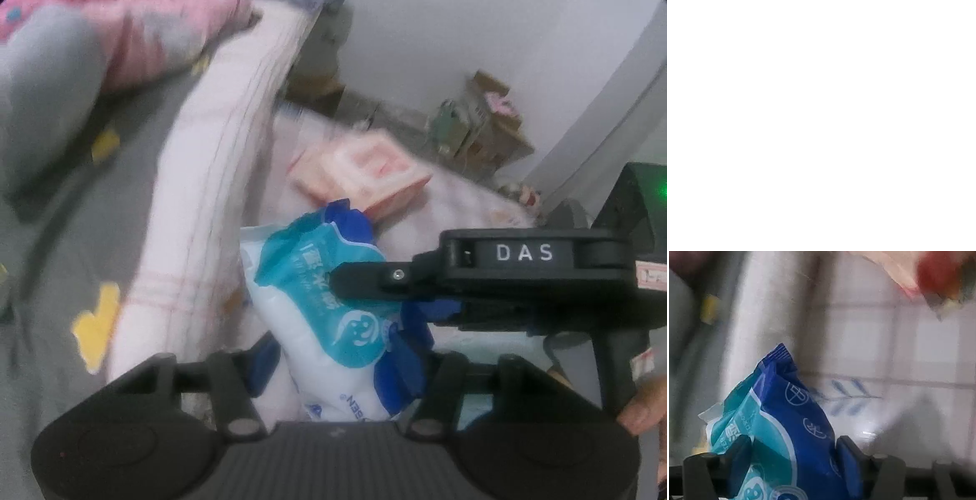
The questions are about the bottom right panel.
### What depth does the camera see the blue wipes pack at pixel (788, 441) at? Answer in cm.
The blue wipes pack at pixel (788, 441) sits about 11.8 cm away.

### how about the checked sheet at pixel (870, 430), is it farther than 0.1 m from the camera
Yes

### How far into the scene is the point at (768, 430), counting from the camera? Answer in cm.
Around 12.1 cm.

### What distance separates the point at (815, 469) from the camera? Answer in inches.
4.5 in.

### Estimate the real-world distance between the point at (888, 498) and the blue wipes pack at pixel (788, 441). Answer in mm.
Somewhere around 58 mm.

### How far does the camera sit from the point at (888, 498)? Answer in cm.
About 6.9 cm from the camera.

